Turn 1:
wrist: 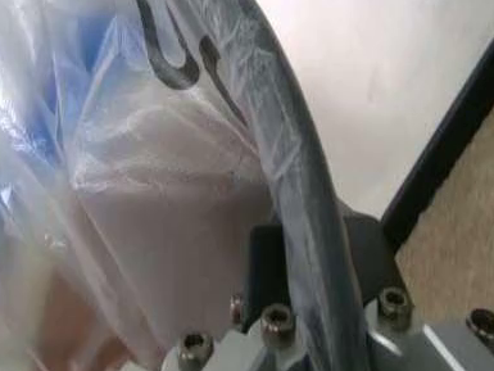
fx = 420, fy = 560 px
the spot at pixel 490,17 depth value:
52cm
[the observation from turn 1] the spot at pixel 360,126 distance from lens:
52cm
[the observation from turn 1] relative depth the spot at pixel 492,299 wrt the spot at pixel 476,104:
-10cm
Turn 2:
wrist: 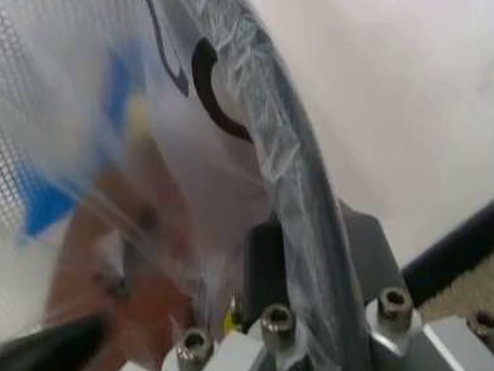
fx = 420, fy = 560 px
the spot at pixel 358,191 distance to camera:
48cm
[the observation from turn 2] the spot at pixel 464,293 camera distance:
49cm
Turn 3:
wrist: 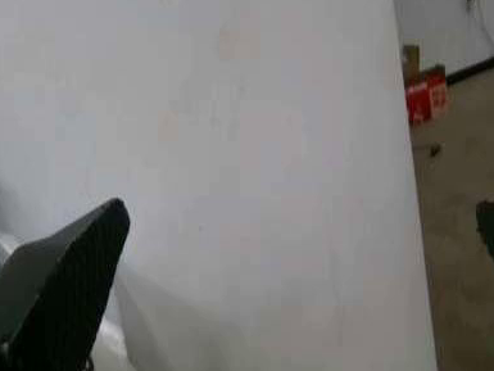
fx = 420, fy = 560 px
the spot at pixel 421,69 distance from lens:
253cm
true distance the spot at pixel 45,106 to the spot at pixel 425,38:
252cm
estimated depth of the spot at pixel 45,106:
44cm
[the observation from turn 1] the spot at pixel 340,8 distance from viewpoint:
48cm
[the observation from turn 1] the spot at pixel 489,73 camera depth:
54cm
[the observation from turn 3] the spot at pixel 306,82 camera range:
47cm
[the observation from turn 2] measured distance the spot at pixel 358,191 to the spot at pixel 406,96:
9cm
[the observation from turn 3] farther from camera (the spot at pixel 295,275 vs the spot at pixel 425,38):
The spot at pixel 425,38
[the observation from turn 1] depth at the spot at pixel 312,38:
48cm
